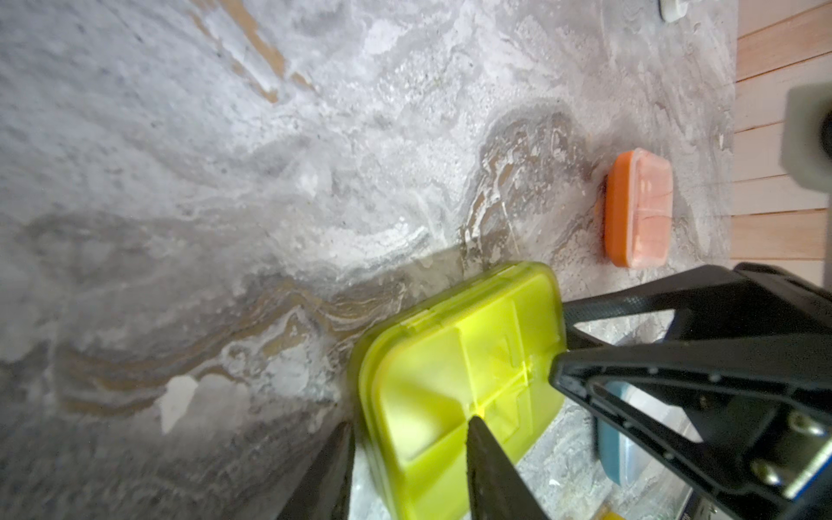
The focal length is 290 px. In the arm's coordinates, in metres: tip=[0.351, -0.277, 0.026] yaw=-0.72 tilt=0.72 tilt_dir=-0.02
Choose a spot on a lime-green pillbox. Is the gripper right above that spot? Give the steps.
Lime-green pillbox: pixel (450, 360)
Going straight down, the gripper lands at: (408, 430)
Error right in the image ≈ 0.009 m
Error up in the image ≈ 0.023 m
Image right, in the arm's axes = (cos(yaw), sin(yaw)) = (cos(-0.72), sin(-0.72)) = (0.752, -0.659)
Image up, in the arm's axes = (-sin(yaw), cos(yaw)) = (0.659, 0.752)
Move = error right × image right + error up × image up = 0.009 × (0.752, -0.659) + 0.023 × (0.659, 0.752) = (0.022, 0.011) m
New position = tip + move = (0.351, -0.277) + (0.022, 0.011) = (0.373, -0.266) m
Length of the move = √(0.022² + 0.011²) = 0.025 m
Lined up (within 0.02 m)? 0.025 ≥ 0.02, so no
